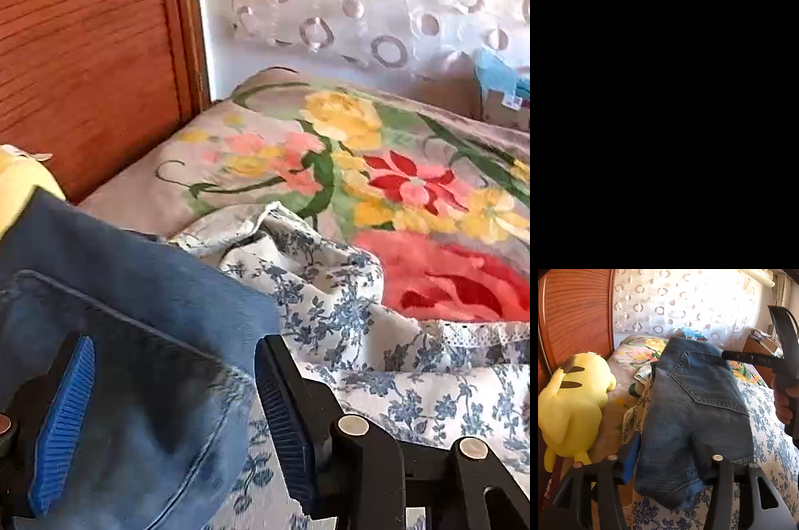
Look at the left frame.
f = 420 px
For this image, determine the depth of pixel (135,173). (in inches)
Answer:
28.2 in.
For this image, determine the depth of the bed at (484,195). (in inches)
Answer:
28.9 in.
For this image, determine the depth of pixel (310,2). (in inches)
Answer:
55.8 in.
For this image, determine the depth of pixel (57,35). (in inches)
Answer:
22.9 in.
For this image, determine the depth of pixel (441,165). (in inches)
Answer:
31.5 in.
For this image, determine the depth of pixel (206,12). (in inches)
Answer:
62.8 in.
